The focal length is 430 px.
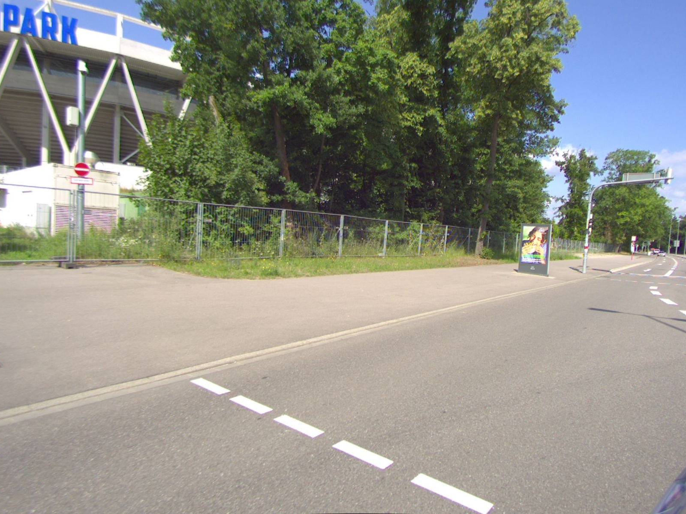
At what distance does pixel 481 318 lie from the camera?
8190 mm

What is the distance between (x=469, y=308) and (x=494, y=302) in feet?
4.76

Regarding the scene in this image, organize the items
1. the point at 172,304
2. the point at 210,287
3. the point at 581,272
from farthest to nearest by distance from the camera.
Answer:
the point at 581,272
the point at 210,287
the point at 172,304

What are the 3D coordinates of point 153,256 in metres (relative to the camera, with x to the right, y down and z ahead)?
(-5.86, 0.00, 13.49)

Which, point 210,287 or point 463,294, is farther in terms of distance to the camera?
point 463,294

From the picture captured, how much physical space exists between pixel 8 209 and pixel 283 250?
17.6 metres

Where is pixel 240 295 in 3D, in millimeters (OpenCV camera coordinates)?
(-2196, 788, 9259)

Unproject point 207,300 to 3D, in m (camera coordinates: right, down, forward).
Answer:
(-2.65, 0.83, 8.52)

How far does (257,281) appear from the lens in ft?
37.5

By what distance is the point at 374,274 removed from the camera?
14.7 meters

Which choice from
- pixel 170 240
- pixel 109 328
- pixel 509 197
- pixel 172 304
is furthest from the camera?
pixel 509 197

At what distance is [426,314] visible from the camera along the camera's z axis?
8551mm

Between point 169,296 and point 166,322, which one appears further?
point 169,296

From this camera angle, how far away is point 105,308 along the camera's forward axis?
7.37 meters

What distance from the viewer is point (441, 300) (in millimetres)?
10324

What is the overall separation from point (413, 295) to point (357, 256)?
9654 mm

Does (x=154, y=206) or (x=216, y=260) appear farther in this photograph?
(x=154, y=206)

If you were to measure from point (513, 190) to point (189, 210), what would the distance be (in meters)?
28.2

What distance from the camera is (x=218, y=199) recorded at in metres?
16.2

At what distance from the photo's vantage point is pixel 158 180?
1576 cm

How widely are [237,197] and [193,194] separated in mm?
1611

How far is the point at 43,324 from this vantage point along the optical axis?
20.2 ft

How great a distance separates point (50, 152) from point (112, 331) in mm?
79821
